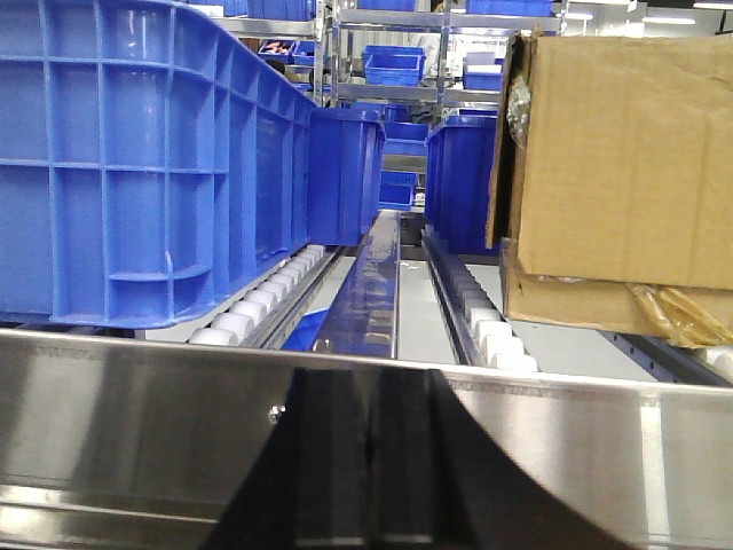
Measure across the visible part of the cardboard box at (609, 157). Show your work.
Real size ~ 18.8 cm
Endpoints: (609, 38), (609, 329)
Apparent size = 329 - 38 = 291 px
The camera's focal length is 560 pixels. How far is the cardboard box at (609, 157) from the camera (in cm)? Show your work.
Depth = focal length * real size / apparent size = 560 * 18.8 / 291 = 36.2 cm
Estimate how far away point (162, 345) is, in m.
0.217
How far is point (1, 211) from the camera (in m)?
0.286
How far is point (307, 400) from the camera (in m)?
0.098
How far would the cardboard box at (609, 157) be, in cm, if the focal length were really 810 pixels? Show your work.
Depth = focal length * real size / apparent size = 810 * 18.8 / 291 = 52.3 cm
